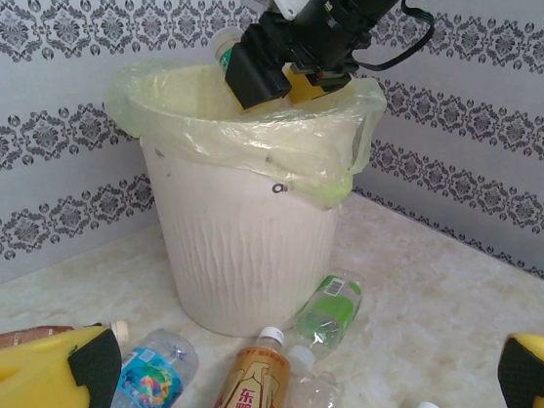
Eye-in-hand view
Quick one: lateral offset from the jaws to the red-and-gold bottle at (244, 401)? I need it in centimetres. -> Close to 6.0cm to the left.
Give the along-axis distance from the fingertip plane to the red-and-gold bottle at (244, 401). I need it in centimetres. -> 17.4cm from the fingertips.
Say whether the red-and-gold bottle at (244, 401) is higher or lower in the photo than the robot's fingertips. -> The red-and-gold bottle at (244, 401) is lower in the photo.
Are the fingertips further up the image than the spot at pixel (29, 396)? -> Yes.
